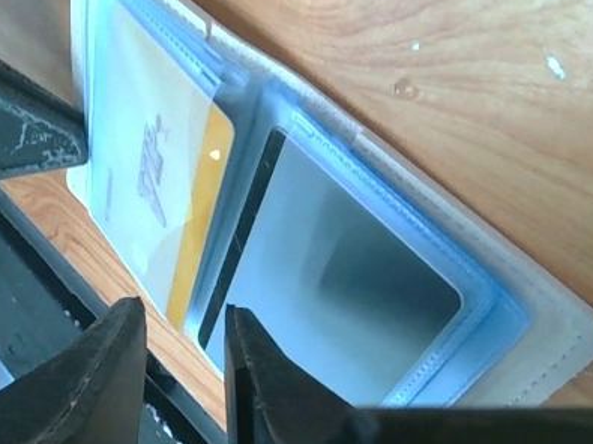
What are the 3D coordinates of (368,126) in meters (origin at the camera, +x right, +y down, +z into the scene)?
(0.014, -0.019, 0.134)

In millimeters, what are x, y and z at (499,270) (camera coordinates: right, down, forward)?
(35, 9, 119)

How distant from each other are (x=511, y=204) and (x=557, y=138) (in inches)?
0.57

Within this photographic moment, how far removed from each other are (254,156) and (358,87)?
2.9 centimetres

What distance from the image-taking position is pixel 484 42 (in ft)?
0.367

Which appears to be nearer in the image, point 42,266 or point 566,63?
point 566,63

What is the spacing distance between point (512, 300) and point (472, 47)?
4.4 cm

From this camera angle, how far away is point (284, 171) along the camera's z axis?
142 mm

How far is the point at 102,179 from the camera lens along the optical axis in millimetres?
199

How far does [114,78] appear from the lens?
0.172 m

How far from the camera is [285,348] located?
0.529 feet

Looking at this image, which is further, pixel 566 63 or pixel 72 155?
pixel 72 155

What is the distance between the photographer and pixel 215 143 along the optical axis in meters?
0.149

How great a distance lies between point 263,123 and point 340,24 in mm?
26

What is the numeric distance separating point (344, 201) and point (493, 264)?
1.21 inches

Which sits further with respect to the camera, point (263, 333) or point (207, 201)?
point (207, 201)

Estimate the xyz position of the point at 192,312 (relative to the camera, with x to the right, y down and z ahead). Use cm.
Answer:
(-3.1, 2.7, 18.8)

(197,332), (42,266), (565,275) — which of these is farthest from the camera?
(42,266)

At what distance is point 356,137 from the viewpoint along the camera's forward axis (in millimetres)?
132

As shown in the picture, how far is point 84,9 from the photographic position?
0.172 metres

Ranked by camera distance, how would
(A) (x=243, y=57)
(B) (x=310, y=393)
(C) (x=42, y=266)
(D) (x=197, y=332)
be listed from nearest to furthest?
(B) (x=310, y=393)
(A) (x=243, y=57)
(D) (x=197, y=332)
(C) (x=42, y=266)

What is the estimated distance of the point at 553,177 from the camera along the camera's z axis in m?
0.112

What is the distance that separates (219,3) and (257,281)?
0.067m
